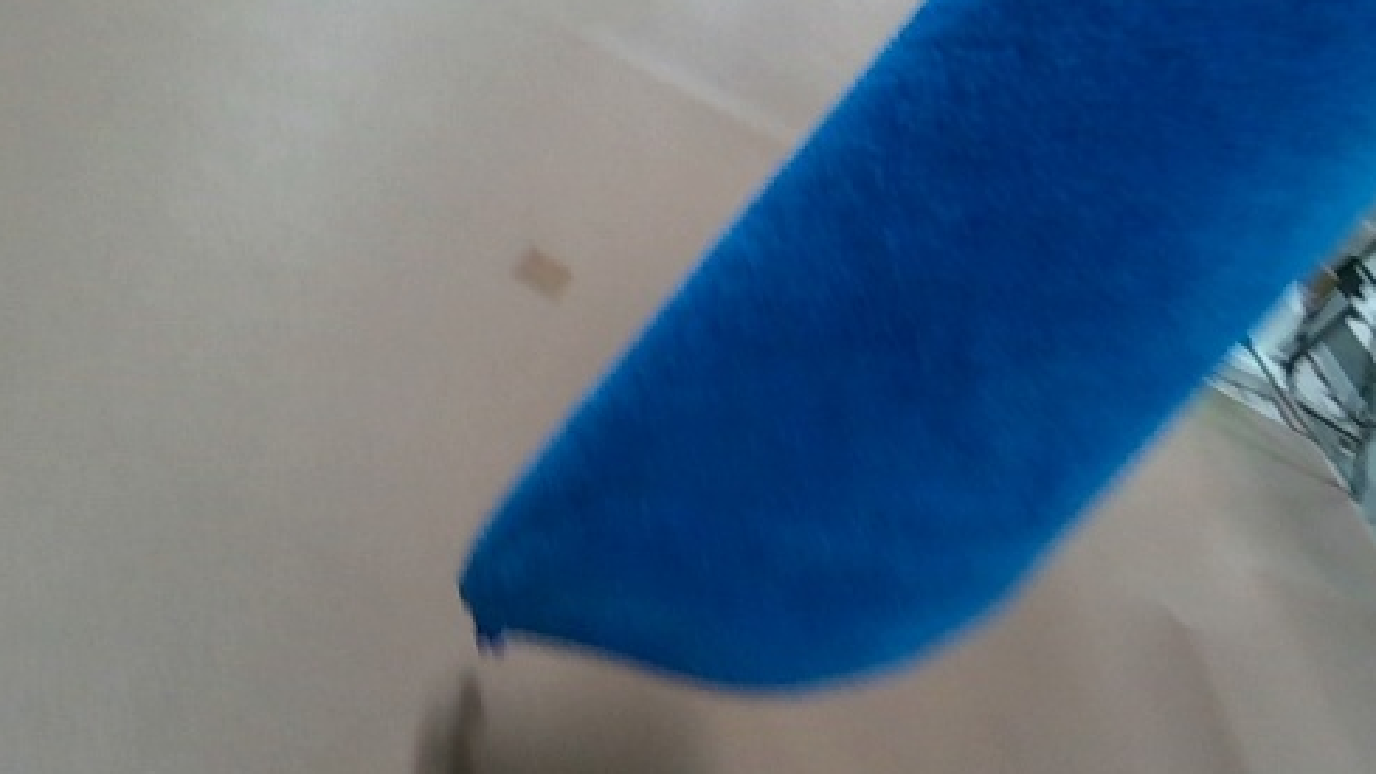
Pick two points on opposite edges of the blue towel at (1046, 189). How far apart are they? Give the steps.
True size: about 9.0 cm
Edge pixels: (893, 42), (1218, 354)
Size in the image = sqrt((1218 - 893)^2 + (354 - 42)^2) = 451 px
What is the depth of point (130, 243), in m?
0.39
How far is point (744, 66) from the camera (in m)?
0.84
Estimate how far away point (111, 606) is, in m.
0.30
